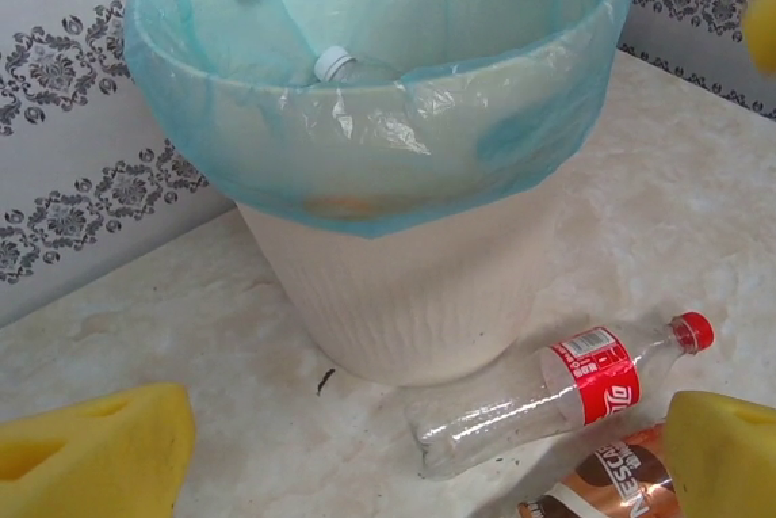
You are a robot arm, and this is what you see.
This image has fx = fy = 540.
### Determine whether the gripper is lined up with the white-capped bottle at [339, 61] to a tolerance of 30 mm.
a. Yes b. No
b.

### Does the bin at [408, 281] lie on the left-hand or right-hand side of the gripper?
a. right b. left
b.

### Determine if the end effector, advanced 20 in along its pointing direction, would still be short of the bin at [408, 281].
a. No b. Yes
a.

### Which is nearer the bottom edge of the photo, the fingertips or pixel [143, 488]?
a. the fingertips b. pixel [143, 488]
b.

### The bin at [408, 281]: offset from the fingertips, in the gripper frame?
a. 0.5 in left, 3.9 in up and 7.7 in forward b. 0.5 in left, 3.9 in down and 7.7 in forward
b.

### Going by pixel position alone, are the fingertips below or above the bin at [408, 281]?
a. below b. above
a.

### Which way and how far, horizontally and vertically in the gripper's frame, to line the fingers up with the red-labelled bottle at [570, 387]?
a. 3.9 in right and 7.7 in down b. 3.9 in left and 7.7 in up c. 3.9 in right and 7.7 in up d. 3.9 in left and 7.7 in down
a.

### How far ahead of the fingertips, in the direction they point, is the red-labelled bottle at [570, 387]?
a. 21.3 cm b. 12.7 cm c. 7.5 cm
a.

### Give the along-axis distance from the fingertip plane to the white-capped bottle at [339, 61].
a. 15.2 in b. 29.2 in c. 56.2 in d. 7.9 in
a.

